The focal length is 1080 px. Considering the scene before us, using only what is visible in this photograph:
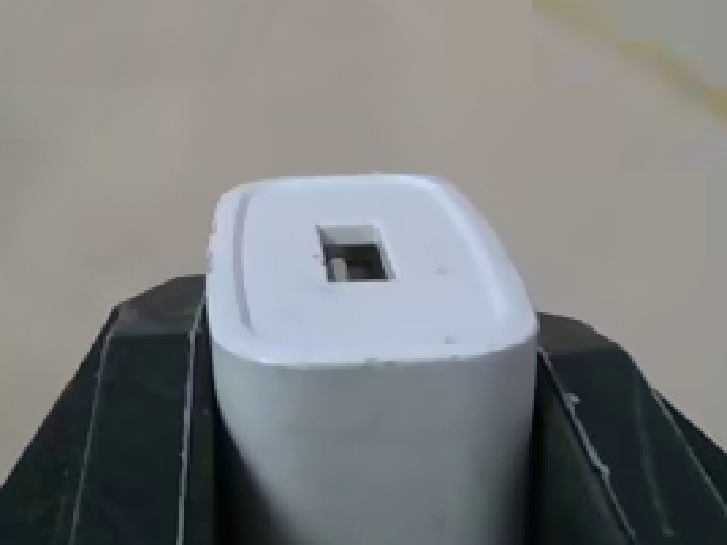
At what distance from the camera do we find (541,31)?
314mm

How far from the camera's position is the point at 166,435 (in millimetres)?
68

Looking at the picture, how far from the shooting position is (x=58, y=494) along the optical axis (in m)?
0.063

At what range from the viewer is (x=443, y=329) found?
0.072 metres

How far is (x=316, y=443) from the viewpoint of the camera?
6.9 cm

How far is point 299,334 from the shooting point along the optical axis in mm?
70

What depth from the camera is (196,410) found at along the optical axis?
0.233ft

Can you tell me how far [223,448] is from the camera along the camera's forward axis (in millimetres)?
72
